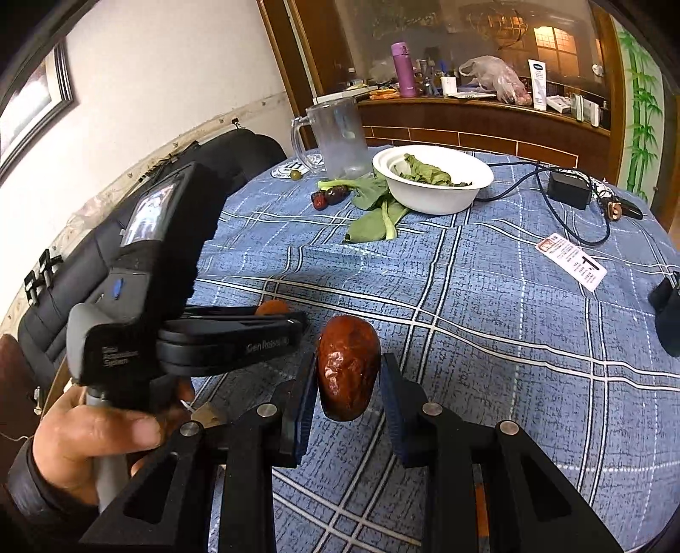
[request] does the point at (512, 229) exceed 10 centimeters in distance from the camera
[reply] Yep.
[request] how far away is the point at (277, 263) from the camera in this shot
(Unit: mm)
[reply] It's roughly 295 millimeters from the lens.
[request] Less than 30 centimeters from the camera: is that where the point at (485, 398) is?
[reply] Yep.
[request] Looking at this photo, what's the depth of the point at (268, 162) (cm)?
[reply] 120.8 centimeters.
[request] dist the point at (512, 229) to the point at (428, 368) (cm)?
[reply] Somewhere around 20.0 centimeters.
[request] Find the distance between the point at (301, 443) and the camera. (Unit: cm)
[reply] Roughly 6.8 centimeters.
